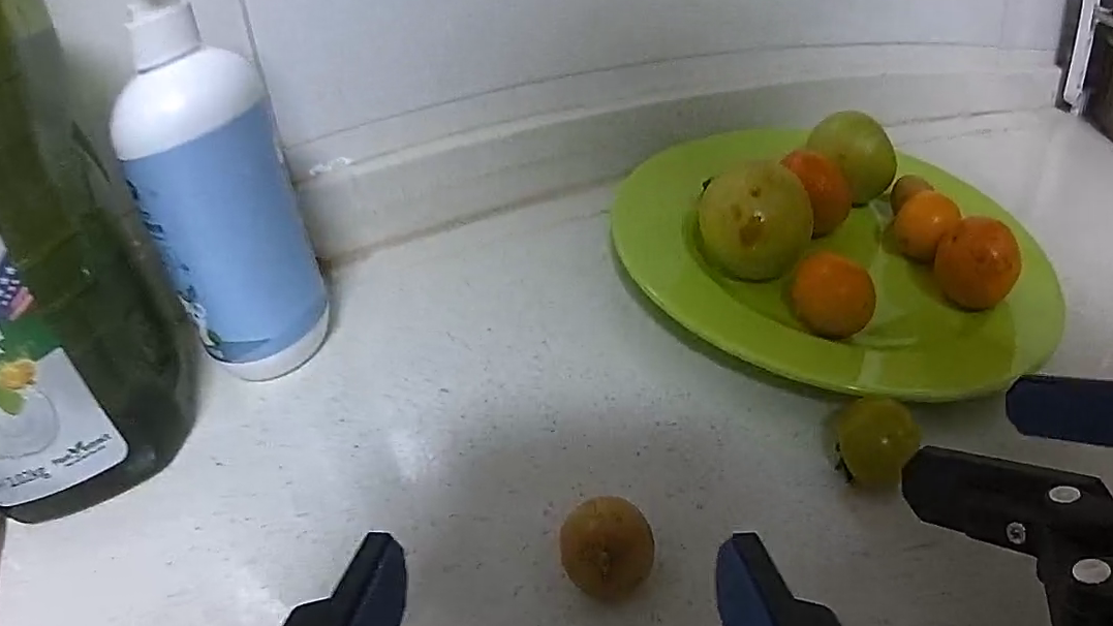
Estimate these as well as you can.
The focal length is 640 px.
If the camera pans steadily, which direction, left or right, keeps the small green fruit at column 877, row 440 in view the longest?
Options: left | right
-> right
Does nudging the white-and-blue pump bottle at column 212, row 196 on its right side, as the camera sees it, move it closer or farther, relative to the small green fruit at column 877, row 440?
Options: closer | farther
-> farther
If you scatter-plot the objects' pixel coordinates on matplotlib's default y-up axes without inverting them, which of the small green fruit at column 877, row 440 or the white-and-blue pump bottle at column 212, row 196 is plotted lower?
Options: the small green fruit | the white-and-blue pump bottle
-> the white-and-blue pump bottle
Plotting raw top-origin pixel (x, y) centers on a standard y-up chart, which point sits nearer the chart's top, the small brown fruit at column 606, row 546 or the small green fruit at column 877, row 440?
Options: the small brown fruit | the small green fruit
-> the small brown fruit
